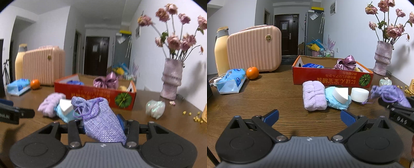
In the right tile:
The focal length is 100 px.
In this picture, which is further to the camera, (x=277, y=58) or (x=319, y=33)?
(x=319, y=33)

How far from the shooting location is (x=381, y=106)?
258 mm

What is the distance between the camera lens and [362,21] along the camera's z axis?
91.0cm

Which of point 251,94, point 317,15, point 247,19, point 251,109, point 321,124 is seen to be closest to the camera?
point 321,124

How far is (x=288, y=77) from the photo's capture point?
16.55 inches

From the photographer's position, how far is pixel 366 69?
0.389 meters

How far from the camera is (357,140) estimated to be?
52 millimetres

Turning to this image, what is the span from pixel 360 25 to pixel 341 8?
779 millimetres

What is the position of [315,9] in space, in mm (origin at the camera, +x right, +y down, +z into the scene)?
(176, -2428, 2348)

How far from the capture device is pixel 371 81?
0.440 meters

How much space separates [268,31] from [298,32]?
4.381 m

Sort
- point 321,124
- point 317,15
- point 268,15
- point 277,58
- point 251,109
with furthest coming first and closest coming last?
point 268,15 > point 317,15 > point 277,58 > point 251,109 > point 321,124

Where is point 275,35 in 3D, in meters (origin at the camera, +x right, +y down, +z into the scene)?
(-0.157, -0.233, 0.381)

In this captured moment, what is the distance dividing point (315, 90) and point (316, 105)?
41 millimetres

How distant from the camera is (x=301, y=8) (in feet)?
11.215

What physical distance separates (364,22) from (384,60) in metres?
0.759

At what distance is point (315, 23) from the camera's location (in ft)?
8.165

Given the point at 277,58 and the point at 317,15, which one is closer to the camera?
the point at 277,58

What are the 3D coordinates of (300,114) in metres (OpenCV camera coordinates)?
(-0.023, 0.069, 0.230)

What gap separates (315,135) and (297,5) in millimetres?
4974

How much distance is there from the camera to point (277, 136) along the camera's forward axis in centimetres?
6.1

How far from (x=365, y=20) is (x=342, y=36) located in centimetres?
67.2

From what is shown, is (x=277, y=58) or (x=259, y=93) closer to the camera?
(x=259, y=93)
